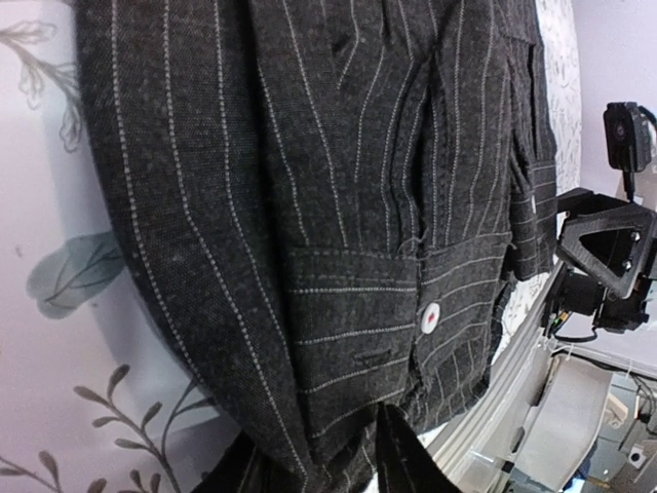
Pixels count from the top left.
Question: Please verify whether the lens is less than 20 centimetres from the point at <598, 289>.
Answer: No

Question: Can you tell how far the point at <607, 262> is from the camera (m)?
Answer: Roughly 0.197 metres.

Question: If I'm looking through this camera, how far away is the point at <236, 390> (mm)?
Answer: Around 72 millimetres.

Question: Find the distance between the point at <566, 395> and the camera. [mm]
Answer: Somewhere near 613 millimetres.

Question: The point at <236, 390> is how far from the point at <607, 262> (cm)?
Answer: It's about 25.8 centimetres.

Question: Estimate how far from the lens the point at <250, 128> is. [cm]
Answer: 7.2 centimetres, roughly.

